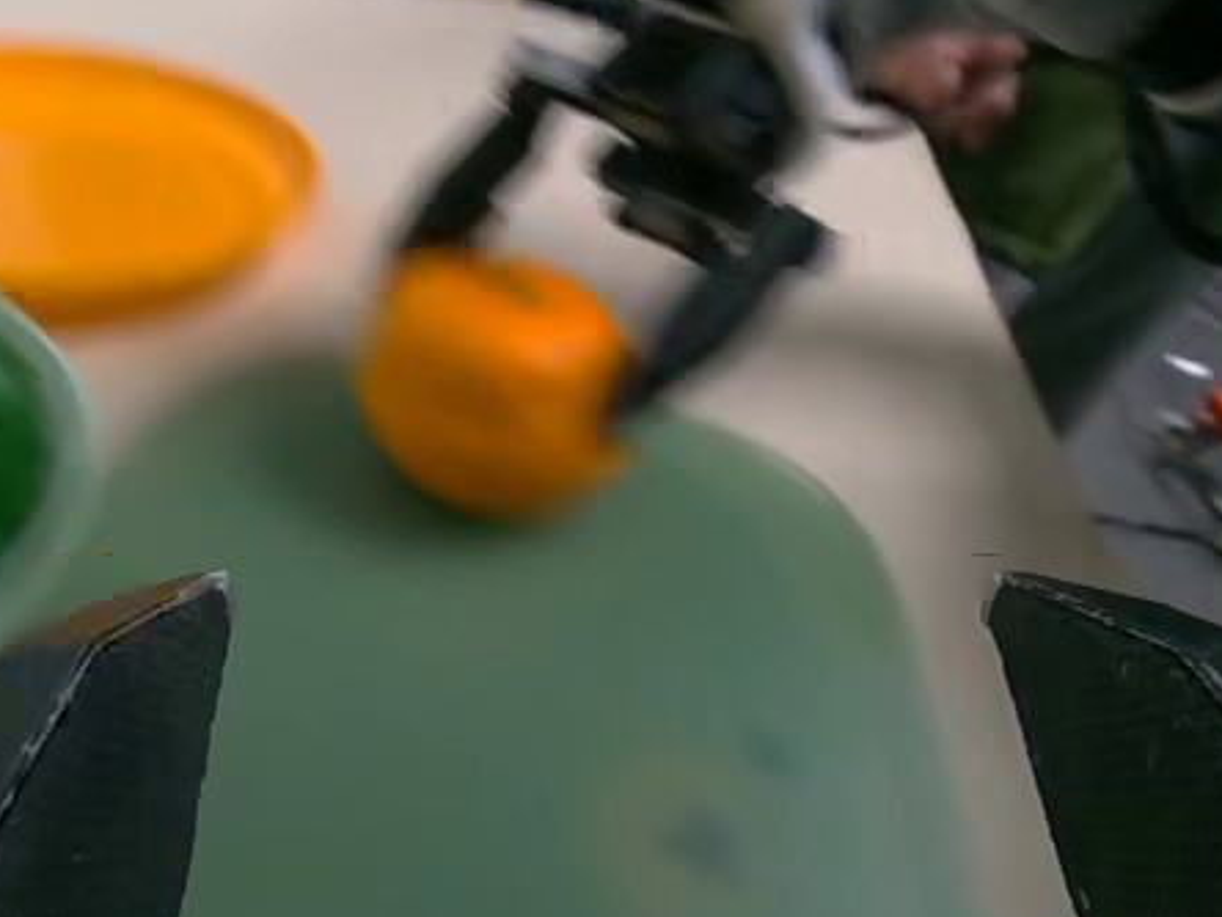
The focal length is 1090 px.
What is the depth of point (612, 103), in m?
0.285
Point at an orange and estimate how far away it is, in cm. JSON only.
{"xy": [494, 359], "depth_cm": 25.0}
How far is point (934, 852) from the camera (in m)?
0.229
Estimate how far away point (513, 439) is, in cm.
25.6
